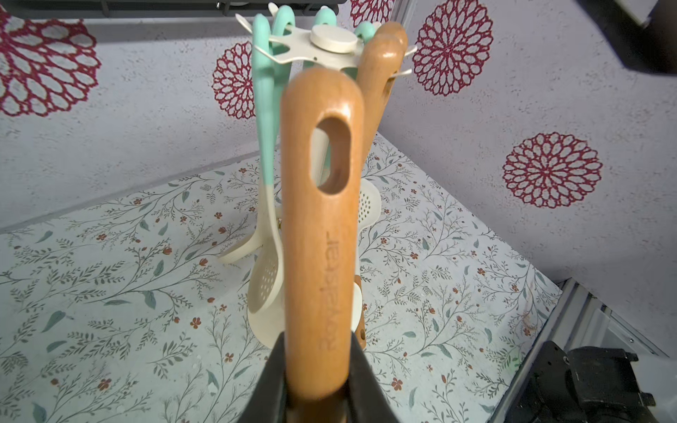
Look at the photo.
additional distance the spot at pixel (408, 324) beyond the spot at pixel (211, 381) ... 95 millimetres
depth of the spot at pixel (246, 221) ... 530 millimetres
depth of the spot at pixel (444, 89) ... 666 millimetres
spatial distance the spot at pixel (444, 89) to the spot at pixel (408, 324) ... 594 millimetres
the spot at pixel (244, 285) depth value ... 448 millimetres
